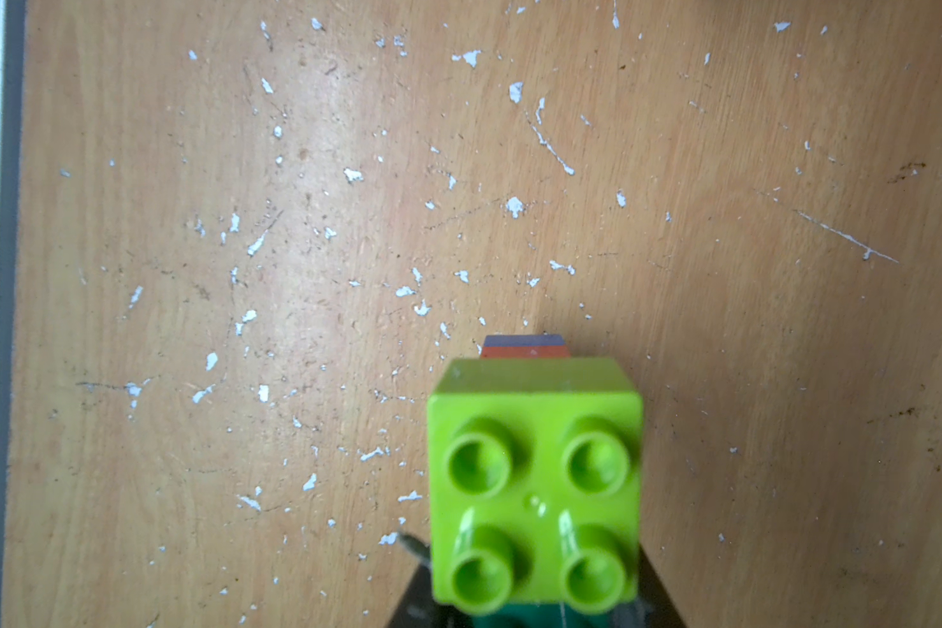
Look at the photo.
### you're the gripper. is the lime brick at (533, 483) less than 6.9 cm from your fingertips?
Yes.

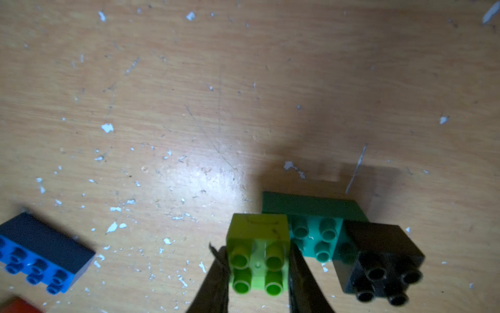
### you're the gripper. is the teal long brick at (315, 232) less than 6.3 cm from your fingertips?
Yes.

